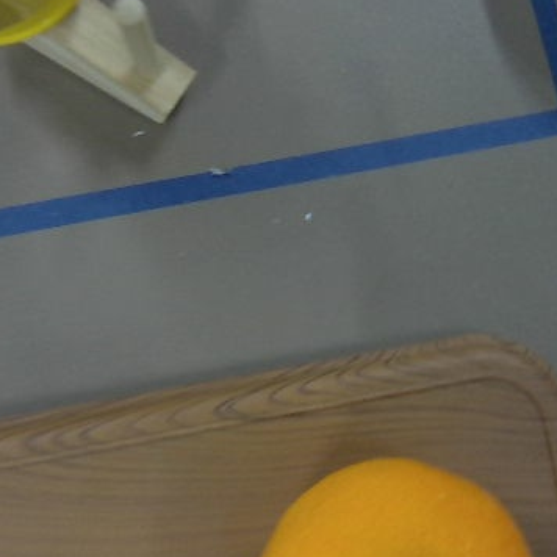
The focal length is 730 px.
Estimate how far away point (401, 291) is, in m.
0.258
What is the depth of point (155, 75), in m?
0.243
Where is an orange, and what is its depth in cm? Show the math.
Position in the image: (395, 540)
Opposite edges: (268, 542), (524, 542)
Size in the image = 524 - 268 = 256 px
True size: about 6.9 cm
Distance from the camera = focal length * true size / size in the image = 730 * 6.9 / 256 = 19.7 cm
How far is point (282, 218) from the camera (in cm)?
25.9
